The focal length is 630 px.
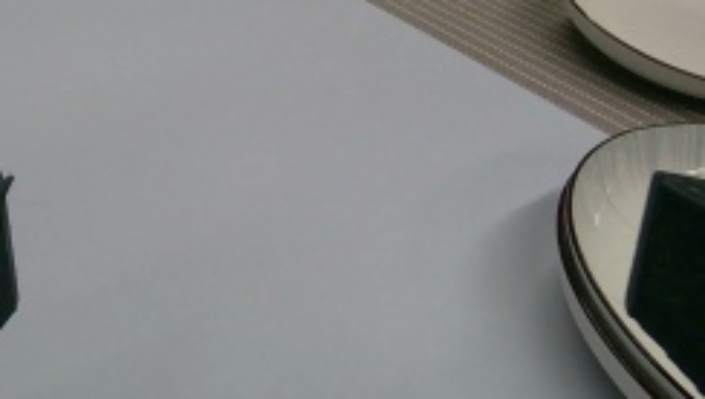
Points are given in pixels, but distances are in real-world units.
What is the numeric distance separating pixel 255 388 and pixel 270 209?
84 millimetres

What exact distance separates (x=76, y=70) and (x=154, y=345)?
0.604ft

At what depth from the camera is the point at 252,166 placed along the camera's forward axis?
0.915ft

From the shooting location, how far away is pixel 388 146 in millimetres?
308

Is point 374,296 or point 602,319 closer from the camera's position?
point 602,319

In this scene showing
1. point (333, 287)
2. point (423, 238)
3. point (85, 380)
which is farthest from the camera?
point (423, 238)

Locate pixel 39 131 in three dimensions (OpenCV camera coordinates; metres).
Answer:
(-0.145, -0.031, 0.271)

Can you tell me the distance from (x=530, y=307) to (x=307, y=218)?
0.294 ft

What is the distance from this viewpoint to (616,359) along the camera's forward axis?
19.4cm

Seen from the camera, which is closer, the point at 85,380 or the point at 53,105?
the point at 85,380

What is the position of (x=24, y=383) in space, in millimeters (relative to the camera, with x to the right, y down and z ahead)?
(-99, 56, 180)

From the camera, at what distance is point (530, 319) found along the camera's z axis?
240mm

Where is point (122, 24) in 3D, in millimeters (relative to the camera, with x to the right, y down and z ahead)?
(-140, -107, 362)

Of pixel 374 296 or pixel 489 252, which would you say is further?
pixel 489 252

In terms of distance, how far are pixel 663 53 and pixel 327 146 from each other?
0.812 ft

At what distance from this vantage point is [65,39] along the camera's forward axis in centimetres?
33.8

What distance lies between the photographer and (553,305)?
247 mm

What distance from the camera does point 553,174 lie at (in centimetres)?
31.2

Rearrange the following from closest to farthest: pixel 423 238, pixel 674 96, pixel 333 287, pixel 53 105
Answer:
pixel 333 287
pixel 423 238
pixel 53 105
pixel 674 96

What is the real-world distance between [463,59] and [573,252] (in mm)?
202

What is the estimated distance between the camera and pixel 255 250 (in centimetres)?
24.0

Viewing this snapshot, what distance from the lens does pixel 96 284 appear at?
0.21 m

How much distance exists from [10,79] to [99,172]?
94 mm
